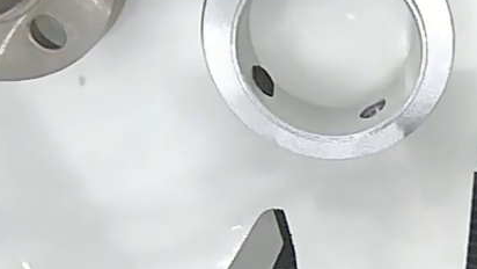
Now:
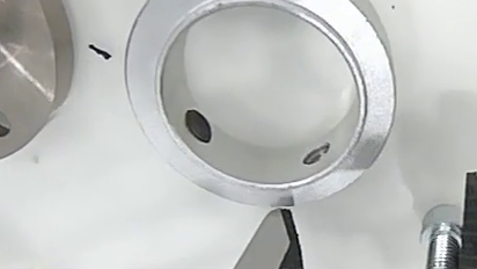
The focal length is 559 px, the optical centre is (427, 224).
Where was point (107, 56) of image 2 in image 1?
out of view
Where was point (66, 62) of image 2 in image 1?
out of view
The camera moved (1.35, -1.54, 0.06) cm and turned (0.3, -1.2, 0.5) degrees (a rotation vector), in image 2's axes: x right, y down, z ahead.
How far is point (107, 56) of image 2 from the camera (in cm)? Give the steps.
Match in image 1: out of view, so can't triangulate
Estimated depth ≈ 11.0 cm
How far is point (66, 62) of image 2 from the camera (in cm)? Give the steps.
Match in image 1: out of view, so can't triangulate
Estimated depth ≈ 10.7 cm
